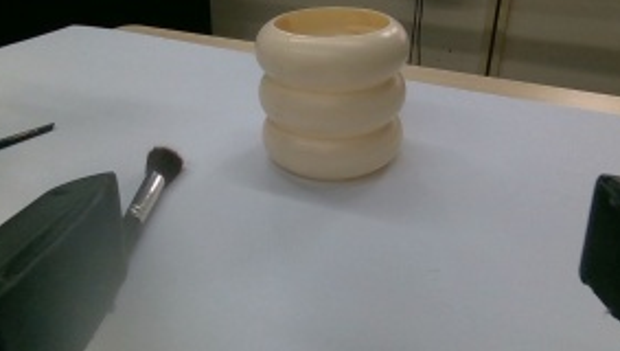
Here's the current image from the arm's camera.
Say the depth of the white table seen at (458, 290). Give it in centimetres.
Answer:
24.1
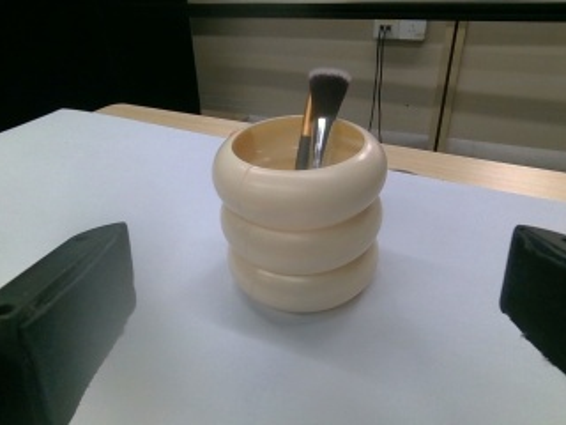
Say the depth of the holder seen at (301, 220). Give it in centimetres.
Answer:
19.7
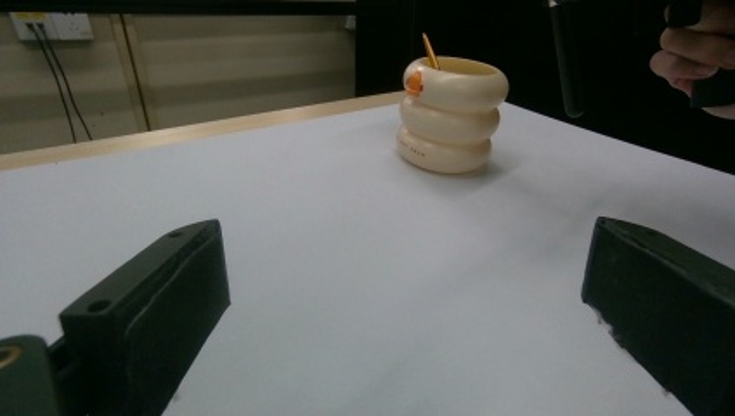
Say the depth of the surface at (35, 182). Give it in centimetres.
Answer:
30.8
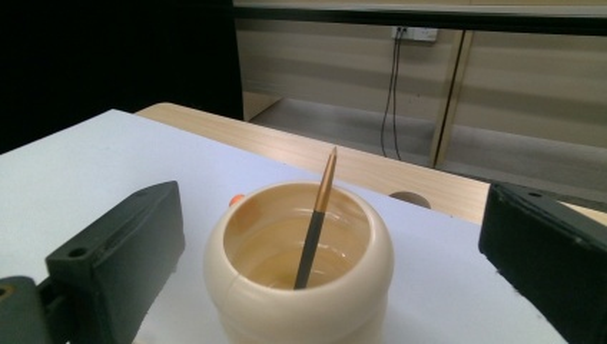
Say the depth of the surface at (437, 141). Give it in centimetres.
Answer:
144.9
